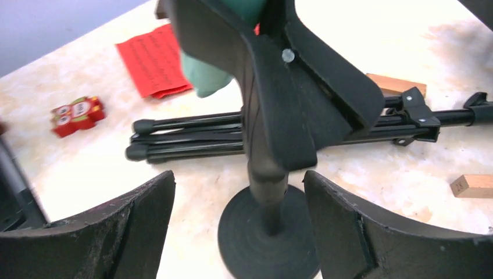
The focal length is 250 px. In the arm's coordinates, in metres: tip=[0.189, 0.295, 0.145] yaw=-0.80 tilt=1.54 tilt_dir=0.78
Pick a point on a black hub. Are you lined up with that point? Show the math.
Black hub: at (261, 256)
Where the gripper would land if lowered vertically: (239, 175)
Offset right in the picture ≈ 0.005 m
Offset up in the picture ≈ -0.015 m
Picture right, in the arm's axes = (cos(yaw), sin(yaw)) = (cos(-0.80), sin(-0.80)) = (0.697, -0.717)
Picture up, in the arm's axes = (-sin(yaw), cos(yaw)) = (0.717, 0.697)
Move = offset right × picture right + offset up × picture up = 0.005 × (0.697, -0.717) + (-0.015) × (0.717, 0.697) = (-0.007, -0.014) m
Target = tip + move = (0.189, 0.295) + (-0.007, -0.014) = (0.182, 0.281) m
Distance to move = √((-0.007)² + (-0.014)²) = 0.016 m
Lined up (within 0.02 m)? 0.016 < 0.02, so yes
